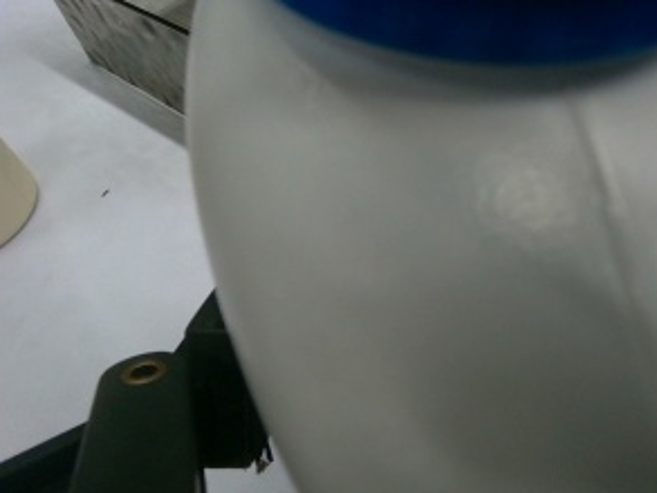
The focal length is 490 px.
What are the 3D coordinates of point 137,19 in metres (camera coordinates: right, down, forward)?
(-0.105, -0.127, 0.282)

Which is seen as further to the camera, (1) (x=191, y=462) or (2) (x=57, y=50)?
(2) (x=57, y=50)

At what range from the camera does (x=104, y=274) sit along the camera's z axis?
27.3 cm

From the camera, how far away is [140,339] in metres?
0.25

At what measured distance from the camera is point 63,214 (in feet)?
0.99

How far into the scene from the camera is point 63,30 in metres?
0.41

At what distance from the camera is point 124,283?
269mm

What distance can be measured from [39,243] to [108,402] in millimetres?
262

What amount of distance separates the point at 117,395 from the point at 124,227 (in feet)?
0.80

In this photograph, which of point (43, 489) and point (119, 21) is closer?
point (43, 489)

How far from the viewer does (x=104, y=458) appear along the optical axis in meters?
0.06

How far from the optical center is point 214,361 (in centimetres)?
7.7

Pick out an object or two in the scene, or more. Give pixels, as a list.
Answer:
- bottle (530,276)

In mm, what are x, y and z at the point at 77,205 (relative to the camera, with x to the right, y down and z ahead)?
(-147, -25, 303)

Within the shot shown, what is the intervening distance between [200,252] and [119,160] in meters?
0.10

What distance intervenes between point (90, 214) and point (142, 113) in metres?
0.09

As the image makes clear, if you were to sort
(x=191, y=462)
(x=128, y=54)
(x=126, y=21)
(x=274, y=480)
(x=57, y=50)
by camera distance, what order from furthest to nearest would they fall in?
(x=57, y=50), (x=128, y=54), (x=126, y=21), (x=274, y=480), (x=191, y=462)

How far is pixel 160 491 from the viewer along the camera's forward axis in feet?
0.17
